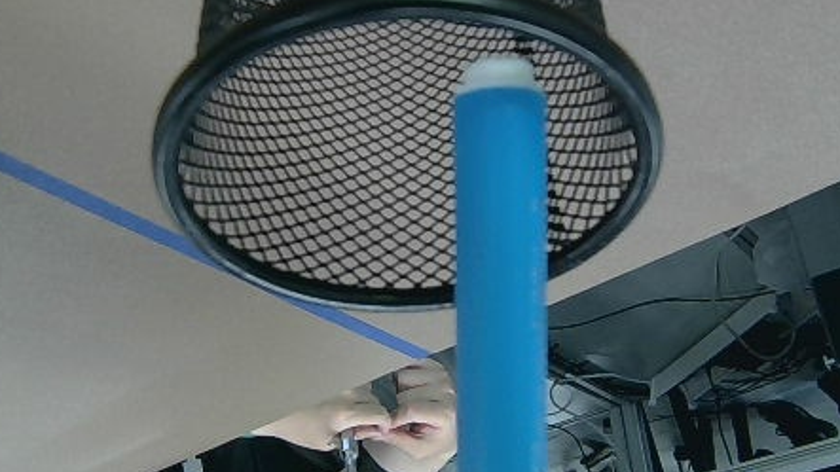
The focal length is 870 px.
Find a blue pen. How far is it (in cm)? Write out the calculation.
Location: (501, 381)
Endpoints: (457, 388), (547, 388)
Size in pixels = 547 − 457 = 90 px
Physical size ≈ 1.2 cm
Depth = focal length × physical size ÷ size in pixels = 870 × 1.2 ÷ 90 = 11.6 cm
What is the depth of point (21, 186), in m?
0.306
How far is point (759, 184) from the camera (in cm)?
32.5
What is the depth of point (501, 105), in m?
0.110
